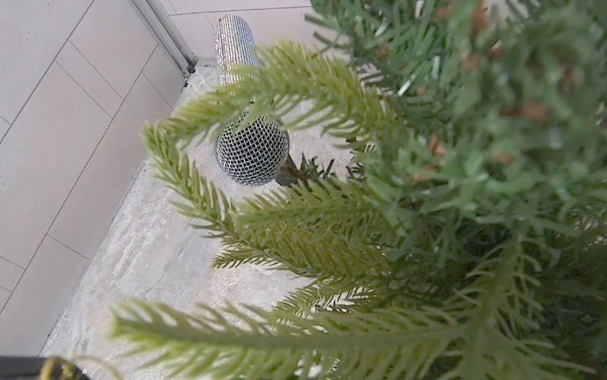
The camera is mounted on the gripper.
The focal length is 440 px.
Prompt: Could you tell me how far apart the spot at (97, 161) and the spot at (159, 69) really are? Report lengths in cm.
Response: Estimated: 19 centimetres.

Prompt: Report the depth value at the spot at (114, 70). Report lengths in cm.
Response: It's about 71 centimetres away.

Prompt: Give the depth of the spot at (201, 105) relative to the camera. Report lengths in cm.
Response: Roughly 13 centimetres.

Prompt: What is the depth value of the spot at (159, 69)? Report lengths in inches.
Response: Estimated at 31 inches.

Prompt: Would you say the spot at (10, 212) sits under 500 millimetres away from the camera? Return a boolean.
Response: False

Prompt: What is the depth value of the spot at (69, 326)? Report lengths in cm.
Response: Close to 62 centimetres.

